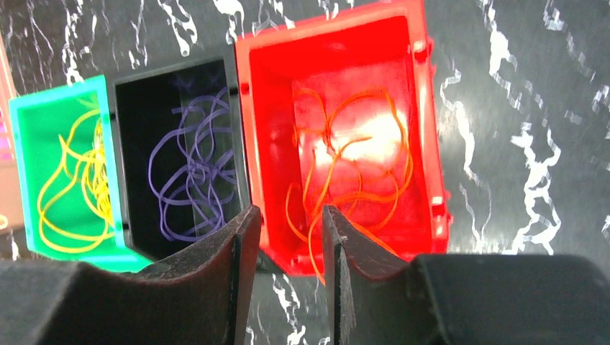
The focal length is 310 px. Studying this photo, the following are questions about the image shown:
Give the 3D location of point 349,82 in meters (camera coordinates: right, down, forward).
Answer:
(0.037, -0.079, 0.263)

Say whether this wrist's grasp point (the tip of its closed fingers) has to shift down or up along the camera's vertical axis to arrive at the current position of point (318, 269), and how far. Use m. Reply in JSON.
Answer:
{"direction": "down", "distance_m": 0.054}

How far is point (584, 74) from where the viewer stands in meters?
0.21

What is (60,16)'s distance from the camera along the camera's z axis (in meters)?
0.37

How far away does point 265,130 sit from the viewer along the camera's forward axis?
0.22 meters

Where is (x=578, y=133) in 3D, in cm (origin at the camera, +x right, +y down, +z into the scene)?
(19.3, -3.0, 21.8)

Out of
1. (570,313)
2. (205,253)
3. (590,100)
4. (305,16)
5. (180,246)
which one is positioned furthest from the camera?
(180,246)

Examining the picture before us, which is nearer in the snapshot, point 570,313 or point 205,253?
point 570,313

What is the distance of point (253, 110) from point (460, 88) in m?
0.16

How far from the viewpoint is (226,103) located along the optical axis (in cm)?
29.8

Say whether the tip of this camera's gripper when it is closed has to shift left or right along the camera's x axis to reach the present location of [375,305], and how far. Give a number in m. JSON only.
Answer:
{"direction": "right", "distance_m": 0.019}

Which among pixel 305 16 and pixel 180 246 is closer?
pixel 305 16

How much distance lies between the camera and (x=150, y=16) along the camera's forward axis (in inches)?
12.96

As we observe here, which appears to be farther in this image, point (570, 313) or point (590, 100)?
point (590, 100)

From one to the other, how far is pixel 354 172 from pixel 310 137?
5.0cm

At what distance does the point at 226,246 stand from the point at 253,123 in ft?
0.43

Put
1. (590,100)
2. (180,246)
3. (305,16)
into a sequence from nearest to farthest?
1. (590,100)
2. (305,16)
3. (180,246)

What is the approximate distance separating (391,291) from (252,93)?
183 millimetres

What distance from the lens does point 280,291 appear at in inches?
11.76

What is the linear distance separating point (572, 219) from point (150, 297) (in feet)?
0.91

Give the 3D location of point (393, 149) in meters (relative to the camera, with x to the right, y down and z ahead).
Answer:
(0.072, -0.021, 0.256)

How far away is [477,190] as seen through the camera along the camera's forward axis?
0.789 feet

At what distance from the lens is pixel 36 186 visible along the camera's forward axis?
292mm

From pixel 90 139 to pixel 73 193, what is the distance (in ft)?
0.20

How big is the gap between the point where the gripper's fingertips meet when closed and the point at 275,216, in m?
0.07

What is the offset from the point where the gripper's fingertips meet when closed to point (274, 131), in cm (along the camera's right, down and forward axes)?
(-1.5, -5.0, 8.3)

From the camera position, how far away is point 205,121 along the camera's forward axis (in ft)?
1.01
